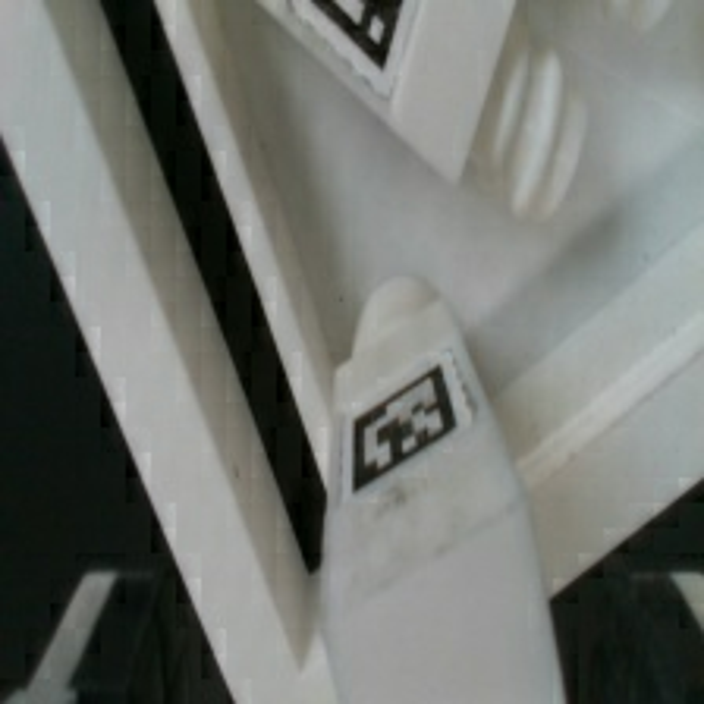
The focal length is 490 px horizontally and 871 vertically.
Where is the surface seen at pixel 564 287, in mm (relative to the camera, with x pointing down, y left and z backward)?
(-10, -64, -154)

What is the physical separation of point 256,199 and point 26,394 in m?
0.090

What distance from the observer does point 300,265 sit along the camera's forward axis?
5.88 inches

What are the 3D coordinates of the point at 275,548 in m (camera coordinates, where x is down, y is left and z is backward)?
(0.034, 0.025, -0.150)

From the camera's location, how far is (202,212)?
148 mm

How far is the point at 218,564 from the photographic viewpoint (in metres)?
0.138

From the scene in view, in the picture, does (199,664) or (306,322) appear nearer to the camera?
(306,322)

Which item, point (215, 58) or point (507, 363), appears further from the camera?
point (507, 363)

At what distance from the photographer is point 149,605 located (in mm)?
75

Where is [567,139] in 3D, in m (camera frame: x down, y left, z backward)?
(-0.029, -0.052, -0.122)

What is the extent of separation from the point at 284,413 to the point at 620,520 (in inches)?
3.93

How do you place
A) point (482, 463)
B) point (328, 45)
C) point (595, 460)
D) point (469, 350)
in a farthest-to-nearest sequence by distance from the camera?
point (469, 350) > point (595, 460) > point (328, 45) > point (482, 463)

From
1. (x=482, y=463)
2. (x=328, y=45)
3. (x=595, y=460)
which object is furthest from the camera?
(x=595, y=460)

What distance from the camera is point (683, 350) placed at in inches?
5.17

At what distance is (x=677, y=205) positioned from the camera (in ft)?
0.493

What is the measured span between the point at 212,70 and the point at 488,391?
9.9 cm

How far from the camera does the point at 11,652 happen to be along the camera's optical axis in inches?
6.82

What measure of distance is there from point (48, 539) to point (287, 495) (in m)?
0.080

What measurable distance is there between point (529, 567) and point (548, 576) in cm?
8.0

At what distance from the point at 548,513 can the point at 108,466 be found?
13.6 cm

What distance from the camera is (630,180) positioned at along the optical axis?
14.9cm

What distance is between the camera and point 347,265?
15.2 cm

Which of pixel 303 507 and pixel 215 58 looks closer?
pixel 215 58
